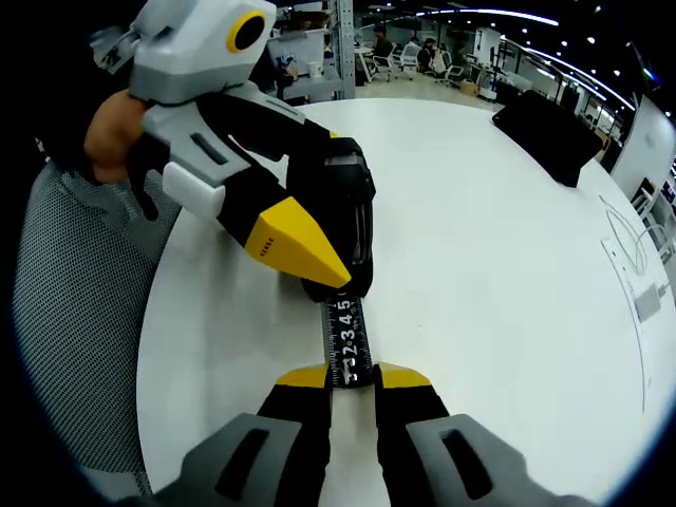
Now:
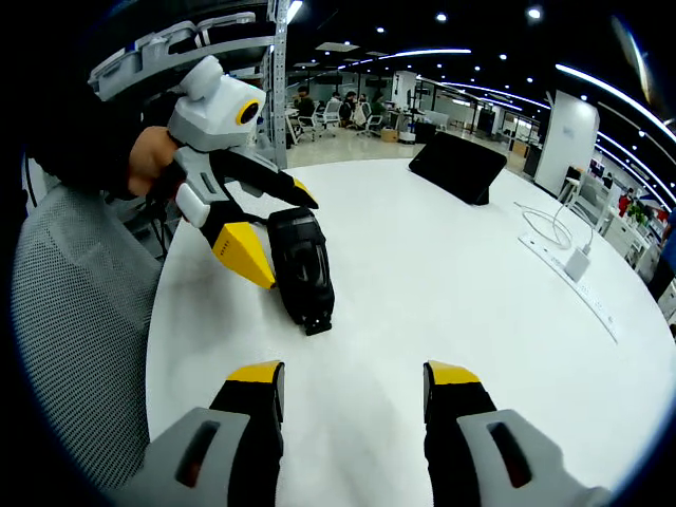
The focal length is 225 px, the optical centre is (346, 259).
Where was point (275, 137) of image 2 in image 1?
[343, 70]
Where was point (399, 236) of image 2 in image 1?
[476, 198]
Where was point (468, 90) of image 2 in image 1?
[554, 63]
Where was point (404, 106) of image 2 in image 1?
[486, 62]
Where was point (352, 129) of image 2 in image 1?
[430, 76]
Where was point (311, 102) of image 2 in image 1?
[388, 44]
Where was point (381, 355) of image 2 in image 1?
hidden
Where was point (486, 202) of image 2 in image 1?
[574, 185]
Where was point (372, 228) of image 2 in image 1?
[443, 180]
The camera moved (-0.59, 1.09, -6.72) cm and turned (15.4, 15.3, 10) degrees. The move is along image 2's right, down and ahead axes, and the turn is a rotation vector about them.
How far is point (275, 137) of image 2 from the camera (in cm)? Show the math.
Same point in image 1: (343, 70)
Lens distortion: too large to triangulate
Depth by eye: about 85.6 cm
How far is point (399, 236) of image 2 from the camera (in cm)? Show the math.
Same point in image 1: (476, 198)
Lens distortion: too large to triangulate
Depth by eye: about 31.4 cm
